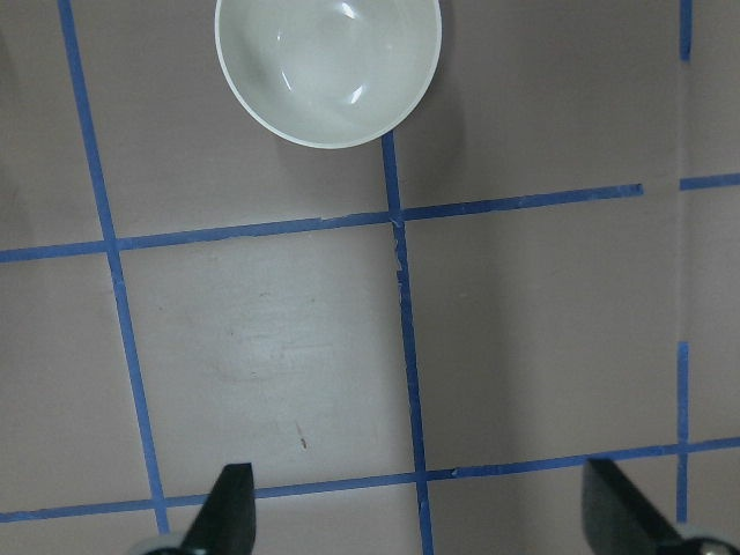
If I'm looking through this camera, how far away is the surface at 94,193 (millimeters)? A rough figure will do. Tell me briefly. Depth: 436 mm.
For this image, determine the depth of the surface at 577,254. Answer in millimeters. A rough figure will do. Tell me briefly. Depth: 453 mm.
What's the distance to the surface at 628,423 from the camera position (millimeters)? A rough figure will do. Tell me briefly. Maybe 483 mm.
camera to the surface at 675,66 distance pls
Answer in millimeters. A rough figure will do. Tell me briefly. Depth: 426 mm.
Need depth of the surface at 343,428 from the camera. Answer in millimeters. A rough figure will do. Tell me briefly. Roughly 478 mm.
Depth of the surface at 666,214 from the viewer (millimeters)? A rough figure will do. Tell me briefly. About 448 mm.
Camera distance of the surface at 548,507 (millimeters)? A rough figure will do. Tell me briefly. Close to 496 mm.
